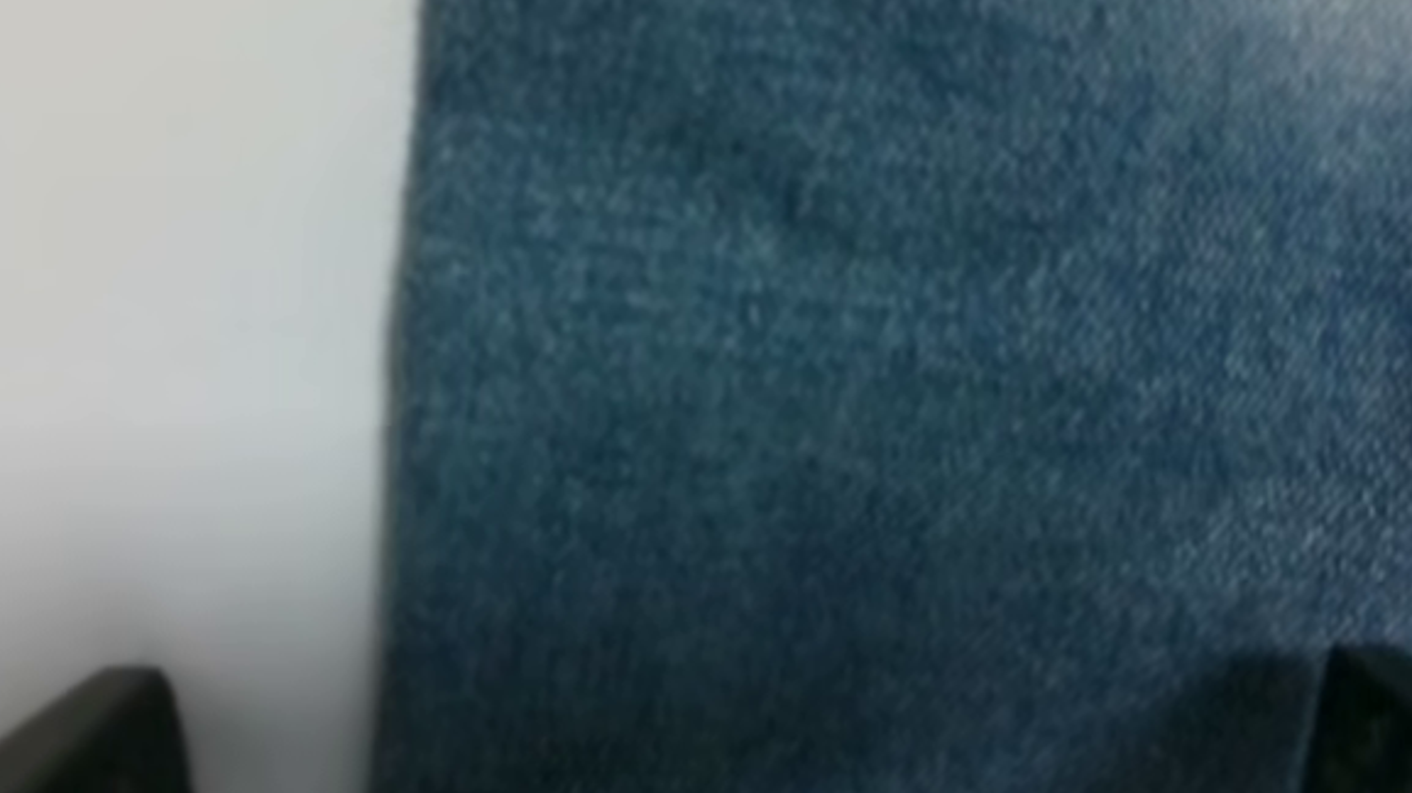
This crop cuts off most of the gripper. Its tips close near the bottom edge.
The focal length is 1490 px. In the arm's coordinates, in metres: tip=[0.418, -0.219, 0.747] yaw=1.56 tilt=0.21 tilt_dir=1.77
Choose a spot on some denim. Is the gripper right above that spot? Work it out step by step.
Denim: at (938, 299)
Where the gripper would land: (709, 722)
Offset right in the picture ≈ 0.020 m
Offset up in the picture ≈ 0.034 m
Picture right, in the arm's axes = (cos(yaw), sin(yaw)) = (cos(1.56), sin(1.56)) = (0.011, 1.000)
Picture up, in the arm's axes = (-sin(yaw), cos(yaw)) = (-1.000, 0.011)
Move = offset right * picture right + offset up * picture up = 0.020 * (0.011, 1.000) + 0.034 * (-1.000, 0.011) = (-0.034, 0.020) m
Goal = tip + move = (0.418, -0.219) + (-0.034, 0.020) = (0.384, -0.199) m
Distance to move = sqrt((-0.034)^2 + 0.020^2) = 0.039 m
Lined up (within 0.02 m)? 0.039 >= 0.02, so no
